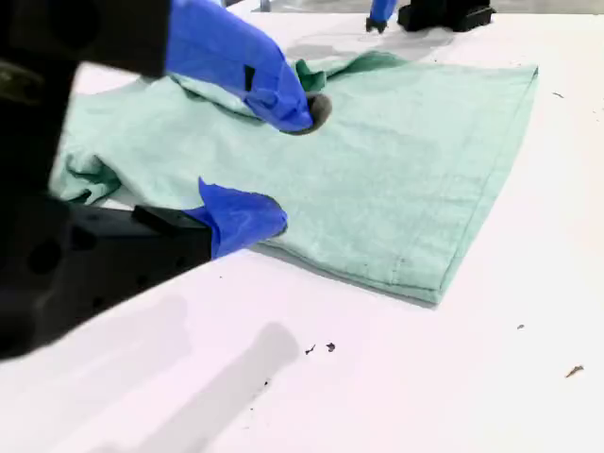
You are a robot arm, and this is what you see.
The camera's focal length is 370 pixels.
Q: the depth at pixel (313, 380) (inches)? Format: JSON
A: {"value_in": 7.6}
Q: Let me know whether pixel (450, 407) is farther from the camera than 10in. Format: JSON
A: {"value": false}
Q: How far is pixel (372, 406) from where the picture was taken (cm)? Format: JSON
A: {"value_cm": 18.0}
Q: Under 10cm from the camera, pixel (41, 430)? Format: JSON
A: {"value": false}
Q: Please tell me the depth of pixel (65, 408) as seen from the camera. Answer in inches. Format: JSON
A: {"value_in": 7.8}
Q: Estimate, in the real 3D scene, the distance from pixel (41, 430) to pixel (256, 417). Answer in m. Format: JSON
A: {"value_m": 0.113}
